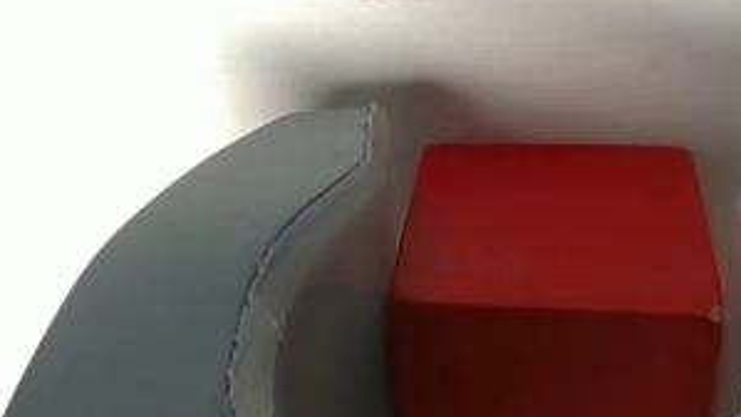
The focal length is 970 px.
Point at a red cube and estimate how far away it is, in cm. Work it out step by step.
Location: (556, 279)
Opposite edges: (390, 323), (719, 323)
Apparent span = 719 - 390 = 329 px
True span: about 3.8 cm
Distance = focal length * true span / apparent span = 970 * 3.8 / 329 = 11.2 cm
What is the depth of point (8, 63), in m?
0.153
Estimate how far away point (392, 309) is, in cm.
11.5
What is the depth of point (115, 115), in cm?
15.6
